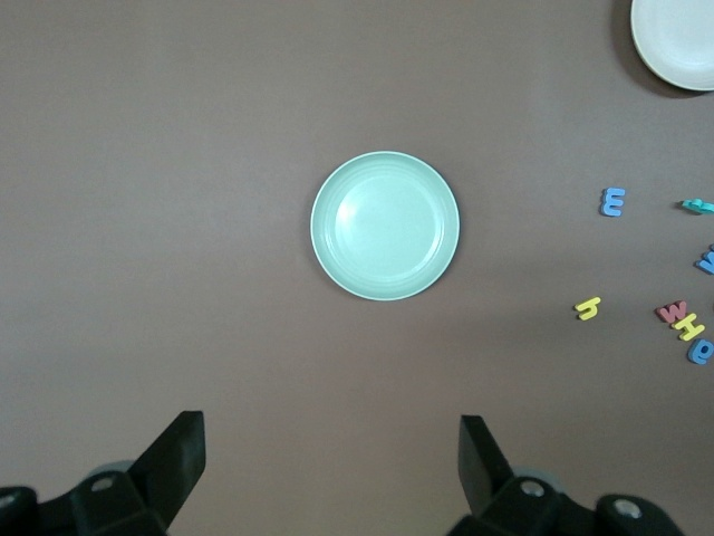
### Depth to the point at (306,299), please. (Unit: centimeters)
Roughly 62.2cm from the viewpoint.

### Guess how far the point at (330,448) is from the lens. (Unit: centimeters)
Close to 64.5cm.

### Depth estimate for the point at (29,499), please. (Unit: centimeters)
About 9.8cm from the camera.

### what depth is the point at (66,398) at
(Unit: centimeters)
That's 65.4cm.

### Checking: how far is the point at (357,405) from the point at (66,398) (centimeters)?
They're about 44.5cm apart.

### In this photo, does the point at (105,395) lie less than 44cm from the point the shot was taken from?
Nope.

